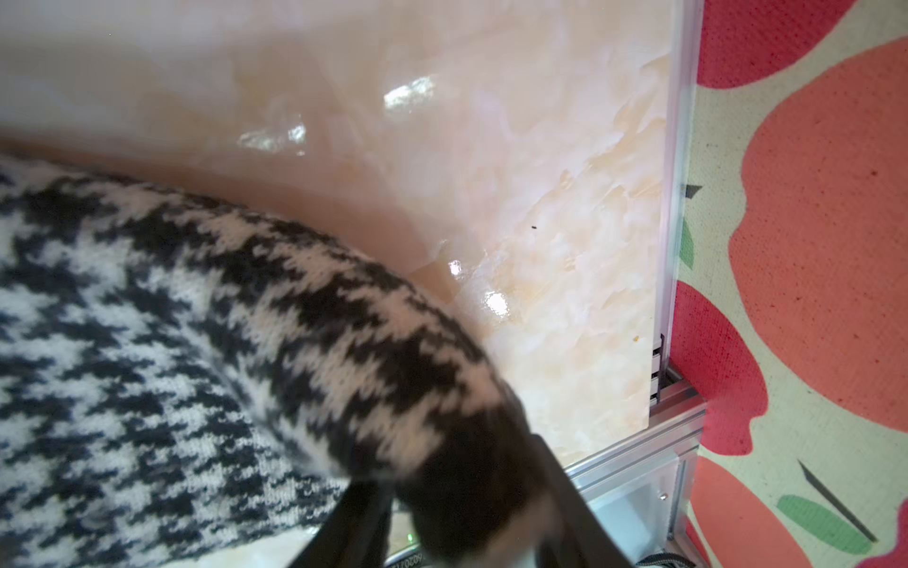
The scarf near (147, 319) sits 0.103 metres from the camera.
In the photo, the scarf near (147, 319) is found to the left of the gripper.
